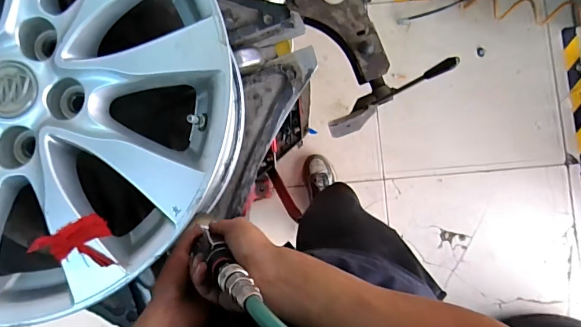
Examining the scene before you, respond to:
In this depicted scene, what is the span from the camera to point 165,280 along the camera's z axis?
0.435 m

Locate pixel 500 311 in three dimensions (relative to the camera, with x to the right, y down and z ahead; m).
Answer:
(0.692, 0.484, 1.423)

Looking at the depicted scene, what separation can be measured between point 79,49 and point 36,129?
0.316ft

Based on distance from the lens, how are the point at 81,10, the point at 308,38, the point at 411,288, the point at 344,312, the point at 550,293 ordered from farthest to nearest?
the point at 550,293 > the point at 308,38 > the point at 411,288 > the point at 81,10 > the point at 344,312

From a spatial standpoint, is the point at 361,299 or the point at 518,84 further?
the point at 518,84

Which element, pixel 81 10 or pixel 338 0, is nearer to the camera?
pixel 81 10

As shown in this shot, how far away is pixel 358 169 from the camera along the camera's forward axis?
1374 mm

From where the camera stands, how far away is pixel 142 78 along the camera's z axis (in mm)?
394

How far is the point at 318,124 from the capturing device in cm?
138.1

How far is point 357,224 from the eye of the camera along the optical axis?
0.616m

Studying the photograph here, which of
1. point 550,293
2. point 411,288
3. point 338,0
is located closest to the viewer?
point 411,288

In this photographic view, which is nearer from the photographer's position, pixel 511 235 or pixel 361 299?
pixel 361 299

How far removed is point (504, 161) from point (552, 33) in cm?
43.8

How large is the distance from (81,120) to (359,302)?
0.317m

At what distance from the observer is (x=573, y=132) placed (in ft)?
4.547

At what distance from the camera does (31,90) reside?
0.400 m

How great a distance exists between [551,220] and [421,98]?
604mm

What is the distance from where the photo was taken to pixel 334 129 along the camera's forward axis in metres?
1.197

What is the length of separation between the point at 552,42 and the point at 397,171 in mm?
648

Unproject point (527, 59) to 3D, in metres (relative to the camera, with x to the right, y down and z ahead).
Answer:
(0.778, -0.345, 1.360)

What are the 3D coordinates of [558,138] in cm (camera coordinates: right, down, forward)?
(88.7, -8.9, 140.1)

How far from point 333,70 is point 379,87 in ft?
1.009

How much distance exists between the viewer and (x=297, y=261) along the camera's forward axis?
377 millimetres
